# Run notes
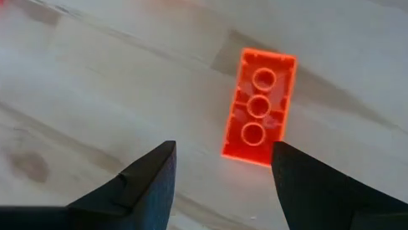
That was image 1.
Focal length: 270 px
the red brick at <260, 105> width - 32 millimetres
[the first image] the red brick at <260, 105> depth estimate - 156 millimetres
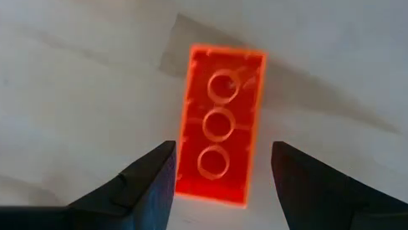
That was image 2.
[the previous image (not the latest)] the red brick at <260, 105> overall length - 65 millimetres
